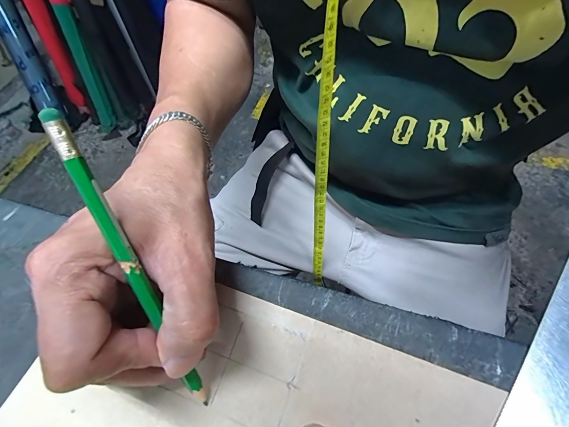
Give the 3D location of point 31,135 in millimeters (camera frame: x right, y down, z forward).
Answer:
(-1447, -443, 1729)

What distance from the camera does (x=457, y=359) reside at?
0.151m

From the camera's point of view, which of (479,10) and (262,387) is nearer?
(262,387)

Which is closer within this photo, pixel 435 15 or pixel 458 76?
pixel 435 15

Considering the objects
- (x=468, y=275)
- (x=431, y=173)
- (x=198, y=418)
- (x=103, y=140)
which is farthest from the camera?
(x=103, y=140)

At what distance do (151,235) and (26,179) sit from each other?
75.41 inches

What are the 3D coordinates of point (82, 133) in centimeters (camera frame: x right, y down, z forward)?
(-112.6, -44.4, 168.2)

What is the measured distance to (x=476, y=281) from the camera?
378mm

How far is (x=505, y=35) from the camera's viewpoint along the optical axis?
198 millimetres

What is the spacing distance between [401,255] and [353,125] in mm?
194

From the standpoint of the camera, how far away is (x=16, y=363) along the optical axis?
0.176 m

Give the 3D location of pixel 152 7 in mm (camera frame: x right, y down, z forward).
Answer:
(-691, -1078, 1597)

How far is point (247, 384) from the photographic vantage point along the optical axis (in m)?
0.157

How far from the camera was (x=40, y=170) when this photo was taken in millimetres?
1583

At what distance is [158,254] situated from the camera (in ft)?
0.449

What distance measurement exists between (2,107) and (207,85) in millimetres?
1977

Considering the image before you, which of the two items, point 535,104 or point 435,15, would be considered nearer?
point 435,15

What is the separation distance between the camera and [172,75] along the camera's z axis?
24.6 cm

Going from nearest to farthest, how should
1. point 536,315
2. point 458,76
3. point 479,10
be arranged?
point 479,10, point 458,76, point 536,315

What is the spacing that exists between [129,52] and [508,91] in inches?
72.95

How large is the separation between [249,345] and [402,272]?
283 millimetres

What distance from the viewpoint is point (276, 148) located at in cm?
44.2

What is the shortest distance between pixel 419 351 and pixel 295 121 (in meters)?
0.291
